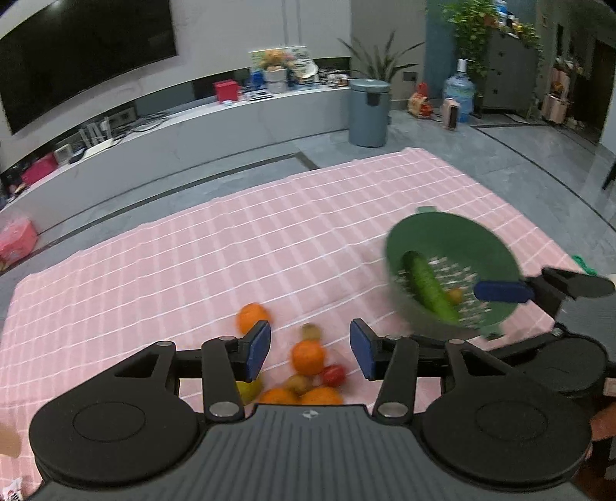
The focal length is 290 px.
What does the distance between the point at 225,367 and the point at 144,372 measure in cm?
3.0

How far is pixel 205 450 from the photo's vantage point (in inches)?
1.89

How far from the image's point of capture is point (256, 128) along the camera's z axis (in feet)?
5.26

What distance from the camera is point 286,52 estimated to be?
1.51 metres

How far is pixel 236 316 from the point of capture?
1.129ft

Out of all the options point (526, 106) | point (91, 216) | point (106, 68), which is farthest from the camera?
point (526, 106)

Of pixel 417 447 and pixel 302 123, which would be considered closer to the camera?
pixel 417 447

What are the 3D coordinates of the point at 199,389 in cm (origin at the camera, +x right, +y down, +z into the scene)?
(-13.3, 15.9, 30.3)

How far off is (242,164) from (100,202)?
94.1cm

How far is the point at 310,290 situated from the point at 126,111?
69.13 inches

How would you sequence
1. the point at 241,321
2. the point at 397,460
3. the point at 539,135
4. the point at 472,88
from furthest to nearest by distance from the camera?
the point at 539,135
the point at 472,88
the point at 241,321
the point at 397,460

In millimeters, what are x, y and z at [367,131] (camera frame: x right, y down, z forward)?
(345, -748, 1566)

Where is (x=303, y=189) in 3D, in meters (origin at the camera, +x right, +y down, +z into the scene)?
(-0.012, -0.141, 0.584)

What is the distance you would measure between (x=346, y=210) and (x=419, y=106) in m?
2.04

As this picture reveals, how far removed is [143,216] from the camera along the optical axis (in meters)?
1.30

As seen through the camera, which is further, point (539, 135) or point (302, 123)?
point (539, 135)

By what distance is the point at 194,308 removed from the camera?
1.277 feet

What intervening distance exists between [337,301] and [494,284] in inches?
8.95

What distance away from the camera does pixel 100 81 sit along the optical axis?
1.08 meters

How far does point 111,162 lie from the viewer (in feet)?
4.28

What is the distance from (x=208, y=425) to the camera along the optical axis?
56 millimetres

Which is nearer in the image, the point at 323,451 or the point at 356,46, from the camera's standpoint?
the point at 323,451

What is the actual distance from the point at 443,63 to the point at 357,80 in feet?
4.37
